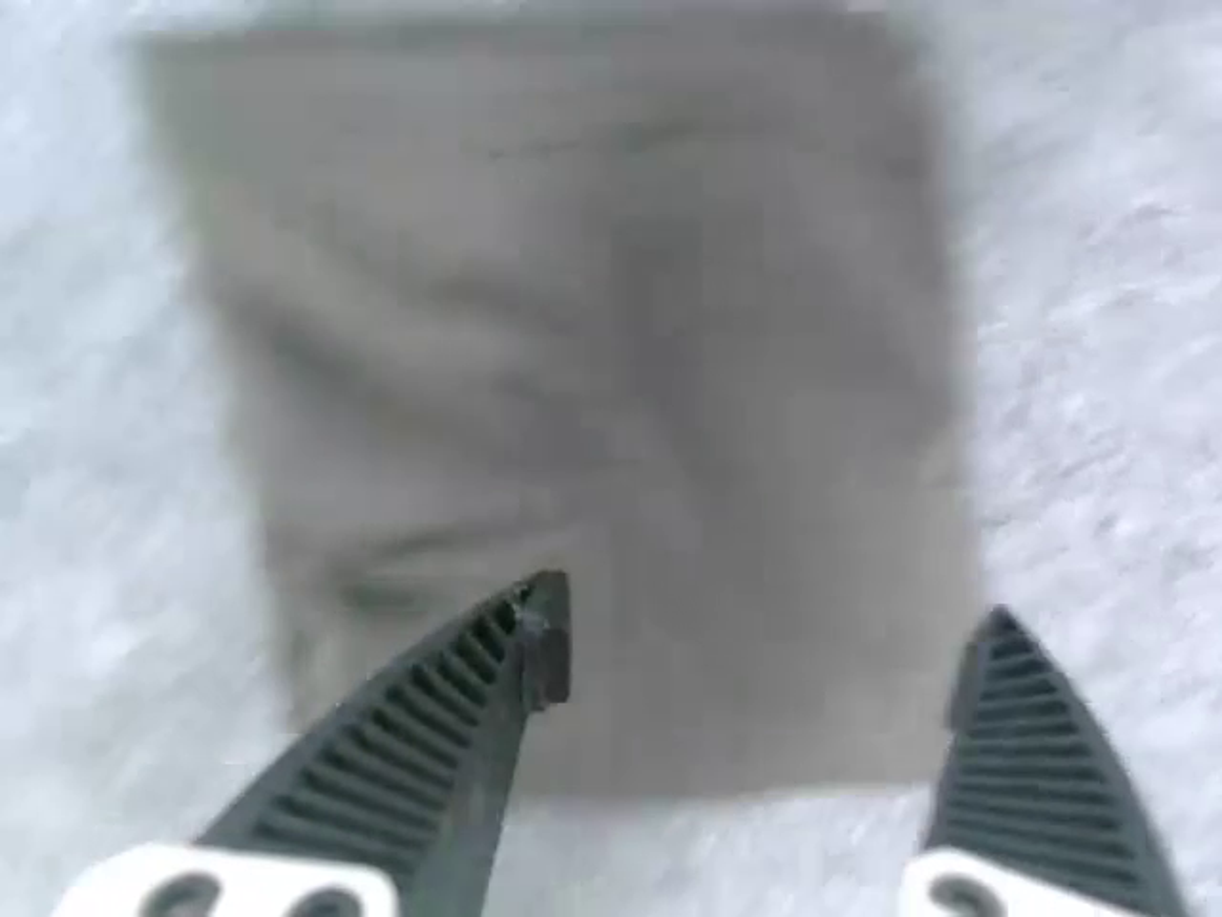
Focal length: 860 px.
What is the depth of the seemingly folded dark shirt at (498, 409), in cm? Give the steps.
Physical span ≈ 16.2 cm
Endpoints: (235, 432), (958, 369)
Span in pixels = √((958 - 235)² + (432 - 369)²) = 726 px
Depth = focal length · physical span / span in pixels = 860 · 16.2 / 726 = 19.2 cm
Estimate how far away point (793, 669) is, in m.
0.207
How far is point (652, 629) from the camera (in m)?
0.203
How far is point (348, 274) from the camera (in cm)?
18.5
